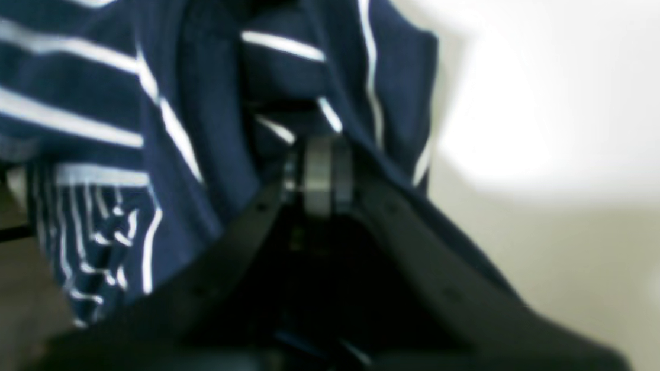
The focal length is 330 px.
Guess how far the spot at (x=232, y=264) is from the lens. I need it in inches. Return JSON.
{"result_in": 2.6}
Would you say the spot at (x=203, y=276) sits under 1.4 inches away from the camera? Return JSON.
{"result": false}
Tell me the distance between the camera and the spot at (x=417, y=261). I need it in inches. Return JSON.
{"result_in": 2.6}
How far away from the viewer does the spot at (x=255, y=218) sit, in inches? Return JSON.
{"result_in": 3.1}
